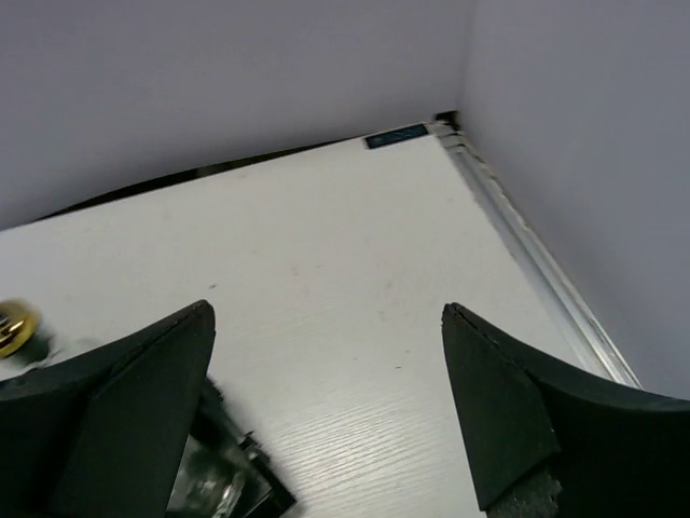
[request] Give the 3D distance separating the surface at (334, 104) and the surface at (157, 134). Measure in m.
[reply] 0.281 meters
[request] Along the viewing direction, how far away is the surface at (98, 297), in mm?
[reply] 572 millimeters
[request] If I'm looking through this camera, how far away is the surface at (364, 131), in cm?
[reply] 73.1 centimeters
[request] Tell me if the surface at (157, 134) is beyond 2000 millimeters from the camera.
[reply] no
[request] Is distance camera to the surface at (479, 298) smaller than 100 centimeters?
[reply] yes
